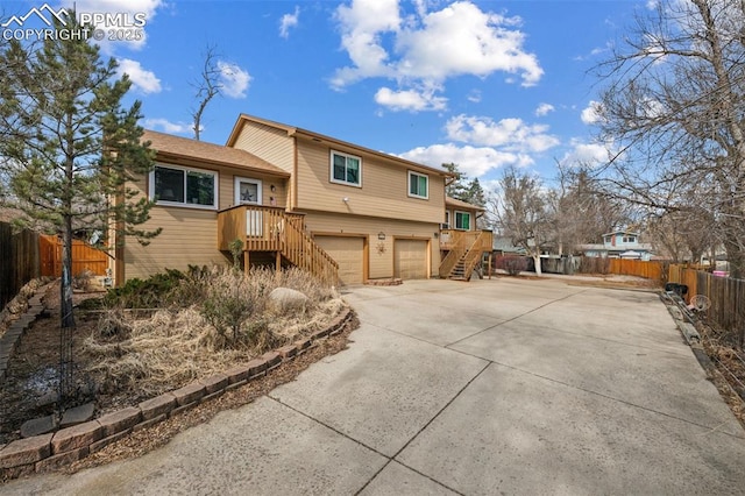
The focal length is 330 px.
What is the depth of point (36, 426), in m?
2.676
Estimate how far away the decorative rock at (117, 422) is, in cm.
280.1
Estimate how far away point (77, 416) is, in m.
2.854
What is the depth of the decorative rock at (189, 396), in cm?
329.3
